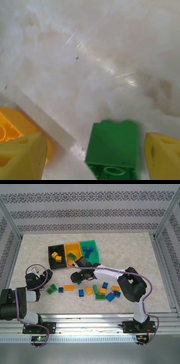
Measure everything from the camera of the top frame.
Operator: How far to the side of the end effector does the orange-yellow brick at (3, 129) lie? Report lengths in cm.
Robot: Left 7.4 cm
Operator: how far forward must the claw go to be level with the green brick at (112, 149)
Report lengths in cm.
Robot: 0.7 cm
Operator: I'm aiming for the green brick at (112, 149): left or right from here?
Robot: Right
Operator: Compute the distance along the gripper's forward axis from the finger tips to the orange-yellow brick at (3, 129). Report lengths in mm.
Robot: 39 mm
